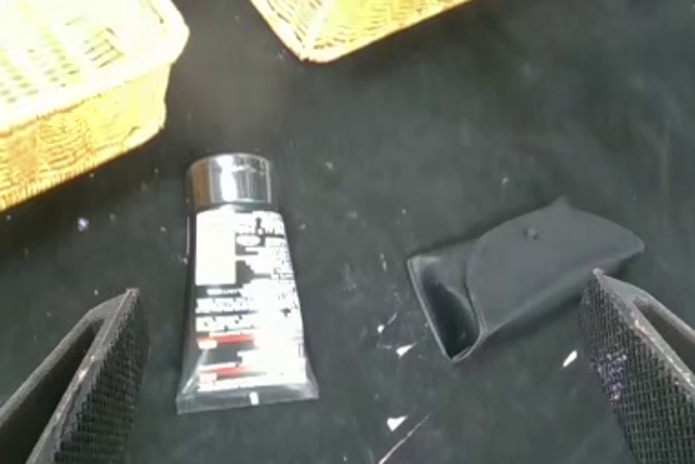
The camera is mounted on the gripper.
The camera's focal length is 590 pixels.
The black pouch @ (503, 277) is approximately 0.065 m in width.
